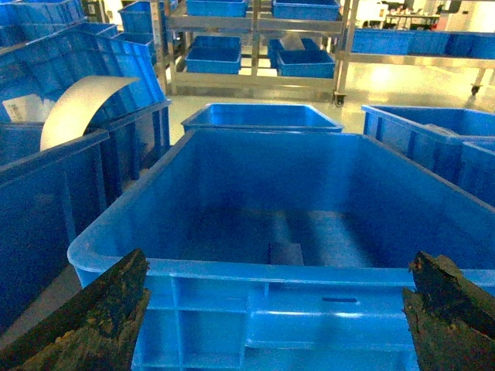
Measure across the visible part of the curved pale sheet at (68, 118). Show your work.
Physical span: about 16.2 cm
Edge pixels: (40, 146), (111, 76)
Apparent span = sqrt((111 - 40)^2 + (146 - 76)^2) = 100 px
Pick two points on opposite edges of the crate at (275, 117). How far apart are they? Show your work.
Physical span: about 32.3 cm
Edge pixels: (190, 117), (329, 118)
Apparent span = sqrt((329 - 190)^2 + (118 - 117)^2) = 139 px
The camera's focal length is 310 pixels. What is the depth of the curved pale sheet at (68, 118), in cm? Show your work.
Distance from the camera = focal length * physical span / apparent span = 310 * 16.2 / 100 = 50.2 cm
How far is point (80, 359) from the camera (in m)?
0.066
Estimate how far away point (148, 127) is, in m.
0.810
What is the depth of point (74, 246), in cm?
18.3
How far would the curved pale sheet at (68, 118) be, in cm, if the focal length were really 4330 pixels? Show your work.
Distance from the camera = focal length * physical span / apparent span = 4330 * 16.2 / 100 = 701.5 cm
